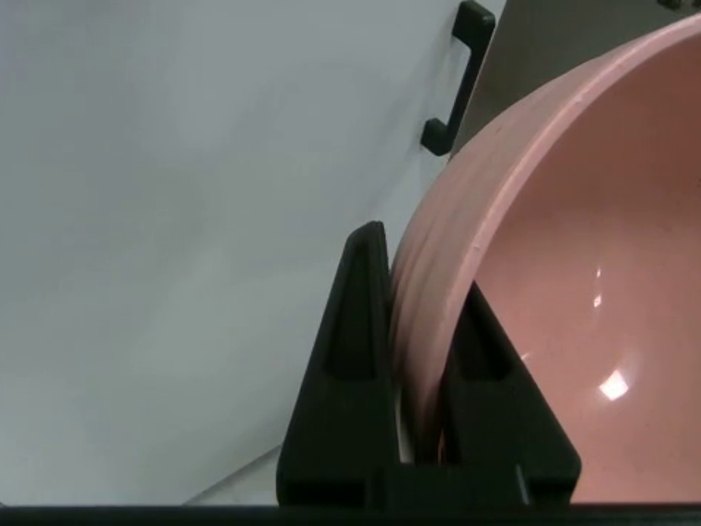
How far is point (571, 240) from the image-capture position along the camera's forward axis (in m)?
0.148

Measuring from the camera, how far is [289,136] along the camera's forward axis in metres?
0.281

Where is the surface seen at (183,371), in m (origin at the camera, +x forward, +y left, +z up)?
(0.382, 0.133, -0.087)

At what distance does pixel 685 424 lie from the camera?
150 mm

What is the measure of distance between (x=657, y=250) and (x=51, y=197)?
0.248m

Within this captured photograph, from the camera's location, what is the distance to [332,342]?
0.082m

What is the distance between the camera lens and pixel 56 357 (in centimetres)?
29.1

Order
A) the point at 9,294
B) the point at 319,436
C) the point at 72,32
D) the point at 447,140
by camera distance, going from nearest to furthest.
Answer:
the point at 319,436 < the point at 72,32 < the point at 9,294 < the point at 447,140

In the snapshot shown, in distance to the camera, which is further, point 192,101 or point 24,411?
point 24,411

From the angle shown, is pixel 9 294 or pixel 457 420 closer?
pixel 457 420

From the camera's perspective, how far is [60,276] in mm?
254

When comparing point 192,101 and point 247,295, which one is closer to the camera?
point 192,101

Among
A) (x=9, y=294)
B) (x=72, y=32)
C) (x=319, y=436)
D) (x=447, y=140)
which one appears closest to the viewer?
(x=319, y=436)

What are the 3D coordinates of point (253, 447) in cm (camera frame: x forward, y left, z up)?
(58.9, 12.0, -22.8)

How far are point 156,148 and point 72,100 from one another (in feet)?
0.142

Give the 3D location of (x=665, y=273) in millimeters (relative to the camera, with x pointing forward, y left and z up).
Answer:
(151, -102, -4)

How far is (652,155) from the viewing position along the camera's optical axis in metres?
0.132

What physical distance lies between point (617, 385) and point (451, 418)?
0.117 metres

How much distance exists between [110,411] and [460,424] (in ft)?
1.192

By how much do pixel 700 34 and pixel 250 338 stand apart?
372 millimetres

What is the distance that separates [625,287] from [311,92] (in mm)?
190

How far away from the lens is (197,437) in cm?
47.6

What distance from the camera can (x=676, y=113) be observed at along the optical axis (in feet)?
0.391
